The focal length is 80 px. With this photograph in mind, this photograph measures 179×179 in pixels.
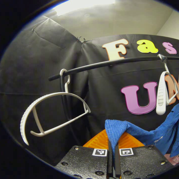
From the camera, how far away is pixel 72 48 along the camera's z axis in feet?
2.140

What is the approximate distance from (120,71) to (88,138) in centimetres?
72.4

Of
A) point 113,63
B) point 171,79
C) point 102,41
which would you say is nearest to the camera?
point 113,63

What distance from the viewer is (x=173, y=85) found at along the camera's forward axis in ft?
1.281

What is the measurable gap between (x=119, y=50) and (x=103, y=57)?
16.6 cm

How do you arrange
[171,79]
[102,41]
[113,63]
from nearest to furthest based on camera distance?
1. [113,63]
2. [171,79]
3. [102,41]

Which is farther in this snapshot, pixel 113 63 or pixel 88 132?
pixel 88 132

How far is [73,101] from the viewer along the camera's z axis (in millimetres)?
578

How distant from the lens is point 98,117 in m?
0.654

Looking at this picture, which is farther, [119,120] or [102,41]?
[102,41]

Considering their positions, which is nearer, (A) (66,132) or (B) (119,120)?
(A) (66,132)

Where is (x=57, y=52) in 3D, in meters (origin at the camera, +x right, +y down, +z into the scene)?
(-0.267, -0.307, 0.505)

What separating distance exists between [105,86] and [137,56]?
0.429m

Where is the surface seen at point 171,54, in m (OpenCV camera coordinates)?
(0.785, -0.432, 0.403)

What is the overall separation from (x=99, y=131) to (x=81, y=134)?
174 millimetres

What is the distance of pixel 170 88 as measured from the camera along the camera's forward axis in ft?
1.323

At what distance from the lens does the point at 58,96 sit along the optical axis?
18.45 inches

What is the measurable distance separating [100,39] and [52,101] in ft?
2.653

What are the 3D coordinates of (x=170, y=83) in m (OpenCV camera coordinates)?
(0.657, -0.064, 0.403)

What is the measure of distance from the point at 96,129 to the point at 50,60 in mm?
716

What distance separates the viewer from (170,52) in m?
0.410

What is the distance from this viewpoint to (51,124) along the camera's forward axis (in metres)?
0.377

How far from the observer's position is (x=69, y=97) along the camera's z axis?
55.5cm
